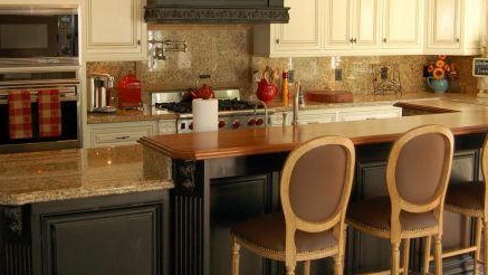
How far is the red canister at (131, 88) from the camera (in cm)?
537.9
